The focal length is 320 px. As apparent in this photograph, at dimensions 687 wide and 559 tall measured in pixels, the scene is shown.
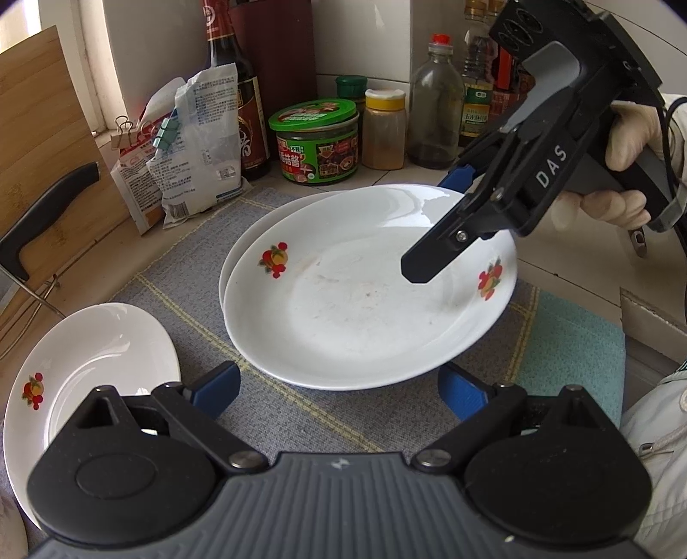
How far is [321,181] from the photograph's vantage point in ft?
1.145

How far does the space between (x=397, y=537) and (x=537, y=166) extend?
115mm

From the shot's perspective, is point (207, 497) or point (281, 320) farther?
point (281, 320)

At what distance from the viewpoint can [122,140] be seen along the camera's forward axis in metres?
0.267

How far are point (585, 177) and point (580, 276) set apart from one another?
0.161 metres

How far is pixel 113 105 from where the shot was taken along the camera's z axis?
29.1cm

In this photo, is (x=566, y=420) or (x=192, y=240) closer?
(x=566, y=420)

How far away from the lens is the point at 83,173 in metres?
0.197

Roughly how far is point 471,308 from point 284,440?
126mm

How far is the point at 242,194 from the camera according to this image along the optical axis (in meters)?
0.347

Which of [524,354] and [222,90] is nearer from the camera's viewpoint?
[524,354]

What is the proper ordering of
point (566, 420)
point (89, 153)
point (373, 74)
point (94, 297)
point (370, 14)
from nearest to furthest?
point (566, 420) → point (89, 153) → point (94, 297) → point (370, 14) → point (373, 74)

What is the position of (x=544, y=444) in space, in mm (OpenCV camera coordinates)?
(47, 36, 56)

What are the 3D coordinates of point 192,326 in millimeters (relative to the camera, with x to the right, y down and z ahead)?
(-113, 29, 225)

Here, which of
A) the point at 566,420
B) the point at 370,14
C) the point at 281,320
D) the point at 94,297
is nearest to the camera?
the point at 566,420

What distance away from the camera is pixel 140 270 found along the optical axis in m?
0.275

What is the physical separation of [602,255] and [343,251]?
290 mm

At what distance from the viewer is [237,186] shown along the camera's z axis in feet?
1.075

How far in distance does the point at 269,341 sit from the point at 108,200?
0.741 ft

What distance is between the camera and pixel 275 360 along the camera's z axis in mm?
152

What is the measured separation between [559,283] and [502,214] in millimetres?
199

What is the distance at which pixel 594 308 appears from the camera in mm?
218

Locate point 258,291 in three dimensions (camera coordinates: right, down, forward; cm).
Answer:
(-5.0, 0.2, 19.3)
